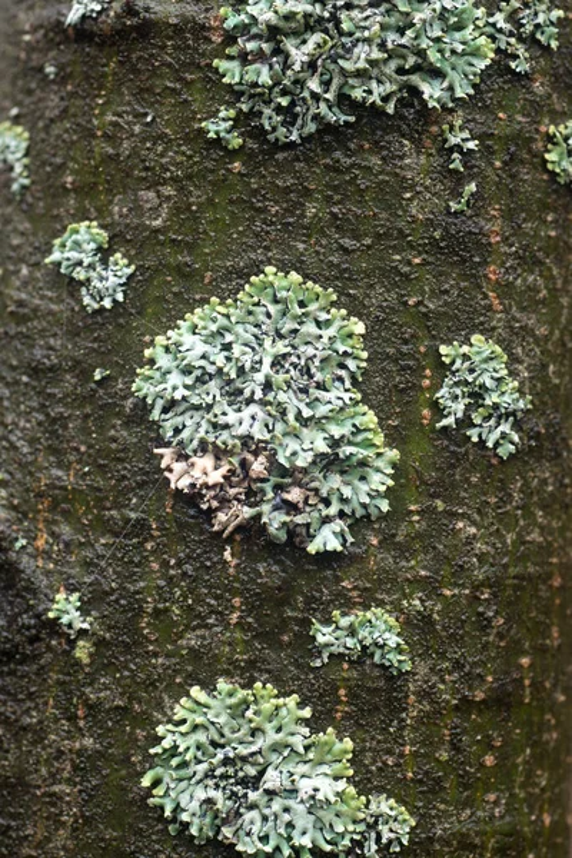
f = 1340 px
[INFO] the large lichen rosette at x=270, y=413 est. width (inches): 2.4
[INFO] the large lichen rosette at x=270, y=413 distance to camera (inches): 11.2
